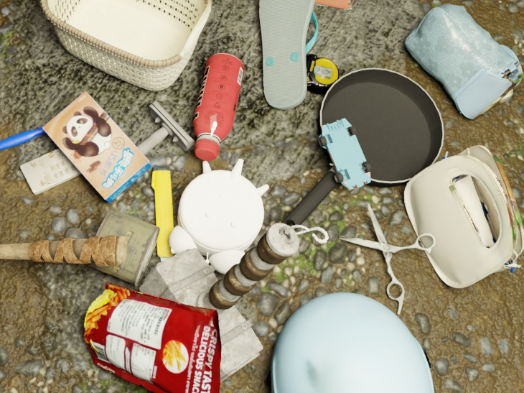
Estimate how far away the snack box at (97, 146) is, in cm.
98.5
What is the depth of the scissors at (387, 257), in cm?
99.9
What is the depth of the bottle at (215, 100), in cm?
102.7
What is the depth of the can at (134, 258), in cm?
93.2
